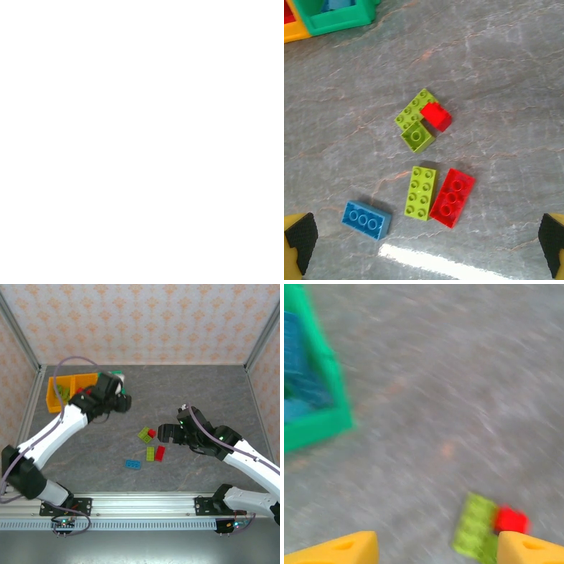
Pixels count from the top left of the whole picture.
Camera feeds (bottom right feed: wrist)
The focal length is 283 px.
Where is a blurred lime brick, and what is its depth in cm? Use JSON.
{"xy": [476, 529], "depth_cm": 30.3}
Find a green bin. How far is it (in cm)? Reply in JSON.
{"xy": [293, 435], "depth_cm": 27.2}
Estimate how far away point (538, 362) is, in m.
0.392
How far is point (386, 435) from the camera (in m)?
0.328
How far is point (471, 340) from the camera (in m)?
0.385
